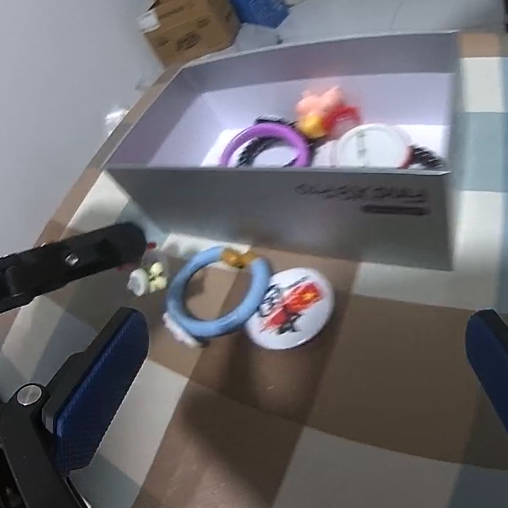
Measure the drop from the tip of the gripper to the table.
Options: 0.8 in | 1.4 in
1.4 in
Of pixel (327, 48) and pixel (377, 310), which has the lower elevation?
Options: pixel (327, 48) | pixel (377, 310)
pixel (377, 310)
